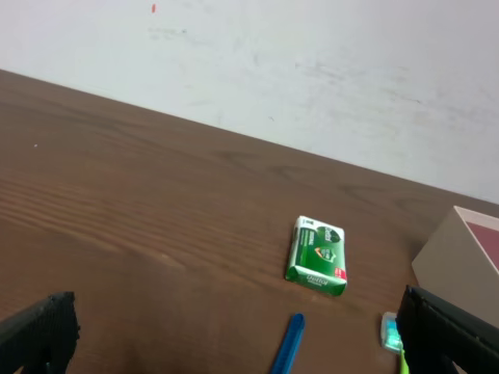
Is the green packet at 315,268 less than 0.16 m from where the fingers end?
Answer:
No.
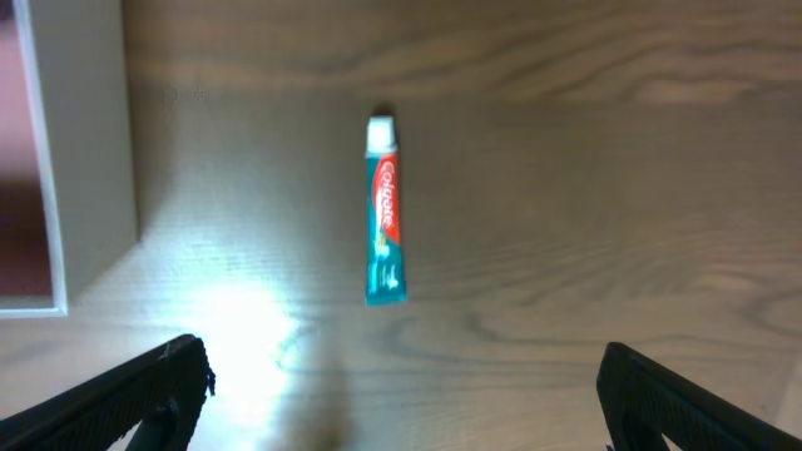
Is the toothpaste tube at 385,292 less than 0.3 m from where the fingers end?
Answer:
Yes.
